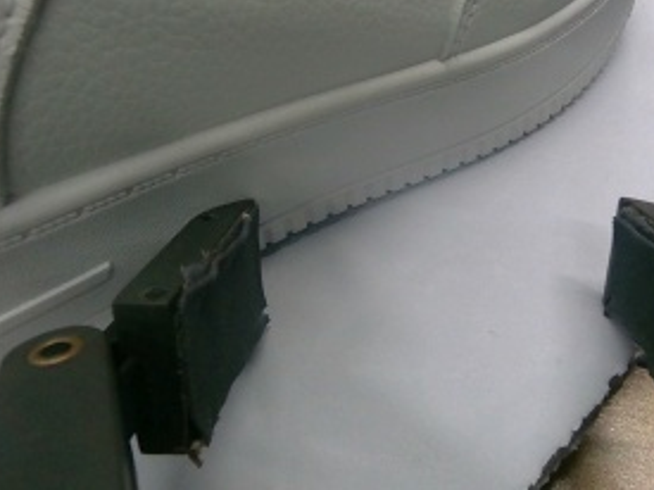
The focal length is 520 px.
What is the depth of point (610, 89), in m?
0.156
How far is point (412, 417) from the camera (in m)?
0.093
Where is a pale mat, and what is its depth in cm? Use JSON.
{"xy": [481, 312], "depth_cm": 10.7}
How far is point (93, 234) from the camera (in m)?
0.085
